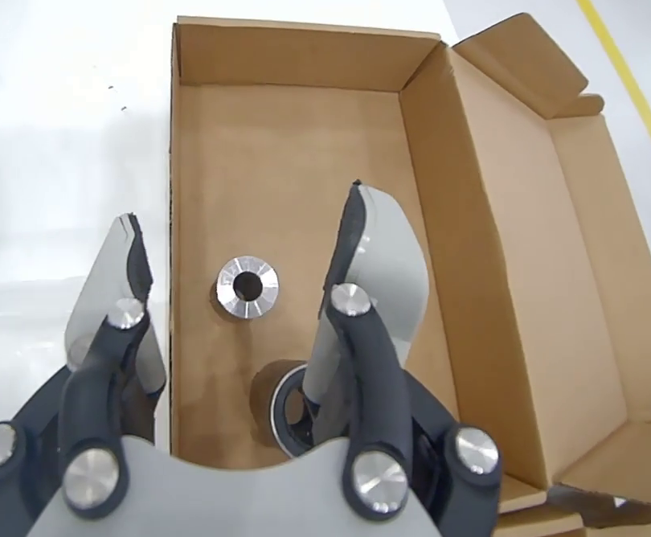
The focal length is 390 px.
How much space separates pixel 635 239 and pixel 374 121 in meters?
0.29

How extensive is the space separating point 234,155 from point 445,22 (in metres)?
0.28

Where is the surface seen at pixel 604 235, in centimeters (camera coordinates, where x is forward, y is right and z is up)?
(41.8, 27.6, 3.4)

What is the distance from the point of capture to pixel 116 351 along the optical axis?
0.08 metres

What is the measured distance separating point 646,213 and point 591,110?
3.921 feet

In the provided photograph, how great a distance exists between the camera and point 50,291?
239 mm

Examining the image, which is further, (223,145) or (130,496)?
(223,145)

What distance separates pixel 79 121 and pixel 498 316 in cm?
33.9

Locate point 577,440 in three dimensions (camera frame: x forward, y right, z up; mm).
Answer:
(290, 165, -113)

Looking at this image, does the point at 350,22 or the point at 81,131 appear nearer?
the point at 81,131

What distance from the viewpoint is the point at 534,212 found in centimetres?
32.7

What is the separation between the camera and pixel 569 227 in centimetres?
39.7

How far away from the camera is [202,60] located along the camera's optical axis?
271 mm

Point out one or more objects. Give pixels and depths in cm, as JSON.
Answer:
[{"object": "silver metal bushing", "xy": [247, 288], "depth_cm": 27.4}]

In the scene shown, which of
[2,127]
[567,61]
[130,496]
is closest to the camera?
[130,496]

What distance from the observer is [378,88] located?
34.4 cm

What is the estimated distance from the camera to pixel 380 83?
33.8 cm

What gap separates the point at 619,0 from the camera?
1638 millimetres
